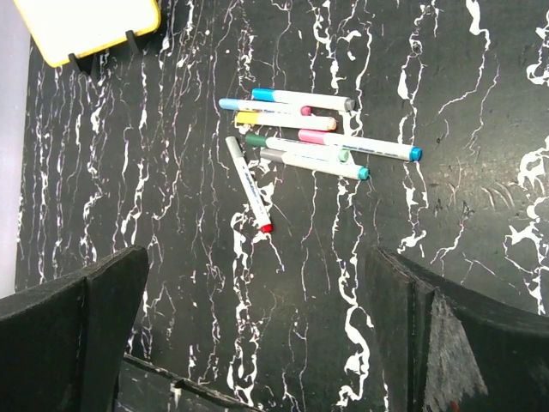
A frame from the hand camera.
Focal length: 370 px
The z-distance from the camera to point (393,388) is 11.7 cm.
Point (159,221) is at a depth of 50.9 cm.
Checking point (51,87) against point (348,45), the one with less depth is point (348,45).
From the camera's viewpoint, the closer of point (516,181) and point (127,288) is point (127,288).
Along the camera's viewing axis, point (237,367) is 42.3 cm out.
